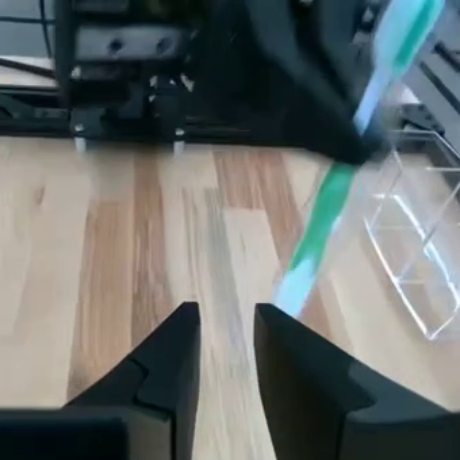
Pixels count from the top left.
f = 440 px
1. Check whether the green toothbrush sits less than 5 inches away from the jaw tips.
Yes.
